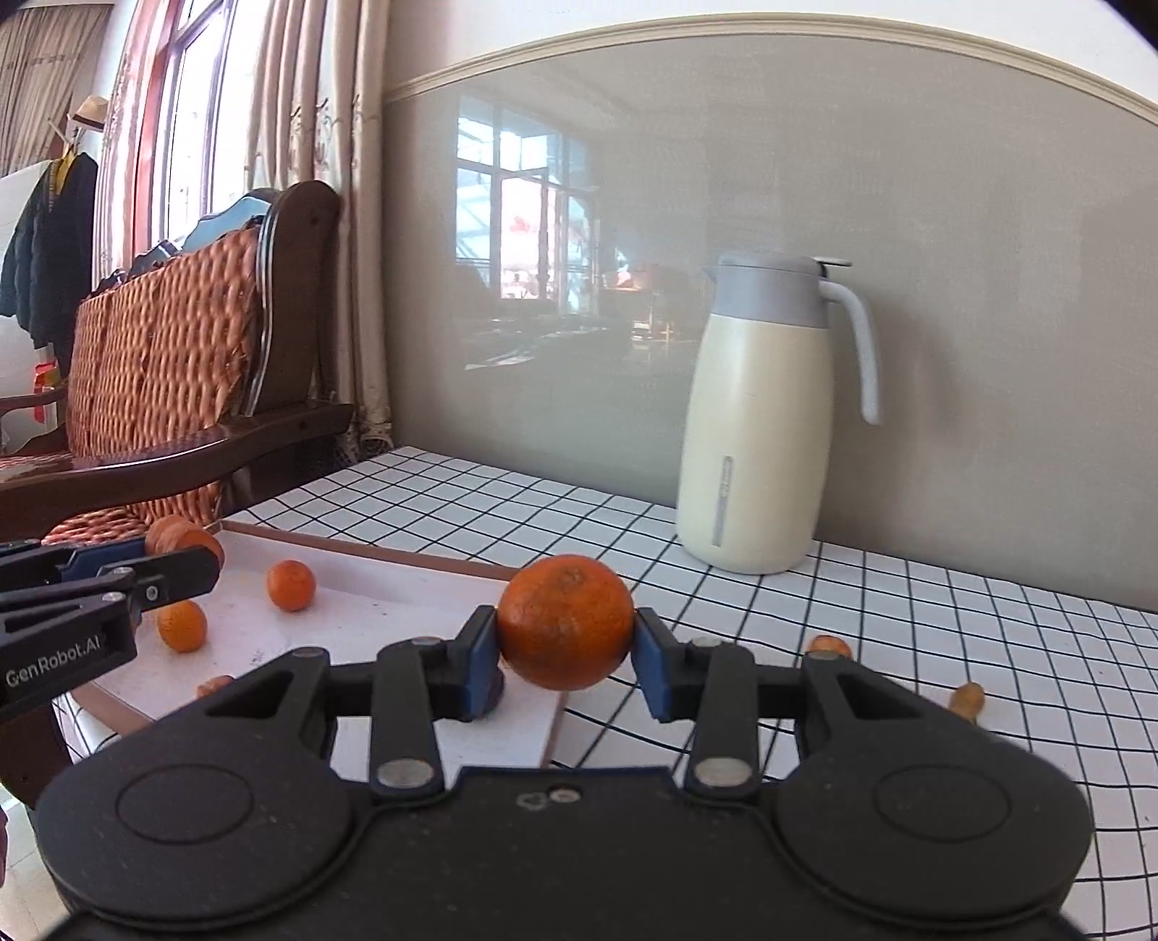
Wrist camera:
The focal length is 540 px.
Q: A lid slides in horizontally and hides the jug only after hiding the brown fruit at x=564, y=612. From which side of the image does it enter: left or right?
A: left
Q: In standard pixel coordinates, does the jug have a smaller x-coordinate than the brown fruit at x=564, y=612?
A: no
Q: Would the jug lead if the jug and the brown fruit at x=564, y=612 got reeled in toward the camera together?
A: no
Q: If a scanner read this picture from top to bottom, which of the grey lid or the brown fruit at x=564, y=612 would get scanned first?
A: the grey lid
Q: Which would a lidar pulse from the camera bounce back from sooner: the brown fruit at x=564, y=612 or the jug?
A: the brown fruit
